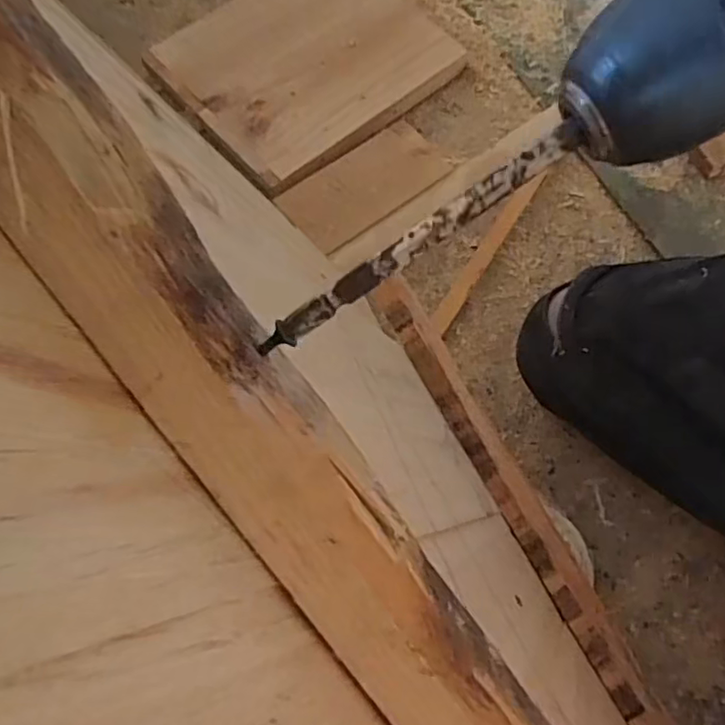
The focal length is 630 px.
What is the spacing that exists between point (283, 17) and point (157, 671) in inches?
36.00

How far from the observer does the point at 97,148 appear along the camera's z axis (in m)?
0.135

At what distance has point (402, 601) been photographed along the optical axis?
5.91 inches

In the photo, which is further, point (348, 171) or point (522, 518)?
point (348, 171)

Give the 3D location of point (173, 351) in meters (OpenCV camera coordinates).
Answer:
(-0.038, -0.002, 0.135)

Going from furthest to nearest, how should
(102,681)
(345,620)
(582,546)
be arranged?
1. (582,546)
2. (345,620)
3. (102,681)

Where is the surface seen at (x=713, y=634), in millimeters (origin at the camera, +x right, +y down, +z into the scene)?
(346, 267, 582)

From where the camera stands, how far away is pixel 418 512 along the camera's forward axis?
0.914 ft

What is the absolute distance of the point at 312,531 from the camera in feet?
0.470

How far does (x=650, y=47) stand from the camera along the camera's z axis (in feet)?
0.396

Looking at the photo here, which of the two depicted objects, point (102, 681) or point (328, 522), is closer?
point (102, 681)

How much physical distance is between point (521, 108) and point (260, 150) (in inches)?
13.84

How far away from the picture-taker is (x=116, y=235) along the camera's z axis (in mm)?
131

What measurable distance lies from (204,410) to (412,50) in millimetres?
853

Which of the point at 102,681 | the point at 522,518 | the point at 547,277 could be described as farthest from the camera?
the point at 547,277

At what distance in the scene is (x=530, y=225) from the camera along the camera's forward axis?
29.74 inches

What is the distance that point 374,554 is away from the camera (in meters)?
0.149

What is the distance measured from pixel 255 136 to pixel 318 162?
89 mm

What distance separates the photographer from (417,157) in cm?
77.5

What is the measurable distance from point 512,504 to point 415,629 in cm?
34.2

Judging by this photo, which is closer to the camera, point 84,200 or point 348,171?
point 84,200

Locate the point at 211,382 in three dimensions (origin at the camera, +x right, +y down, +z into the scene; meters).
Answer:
(-0.031, 0.004, 0.136)

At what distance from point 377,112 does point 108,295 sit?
2.434 feet
